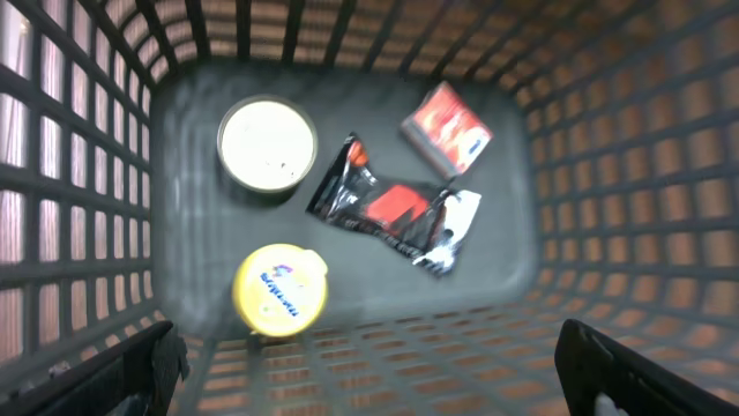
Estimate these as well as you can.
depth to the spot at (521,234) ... 390 mm
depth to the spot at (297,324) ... 221 mm
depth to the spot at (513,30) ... 327 mm
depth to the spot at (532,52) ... 341 mm
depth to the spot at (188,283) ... 291 mm
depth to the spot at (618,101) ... 295 mm
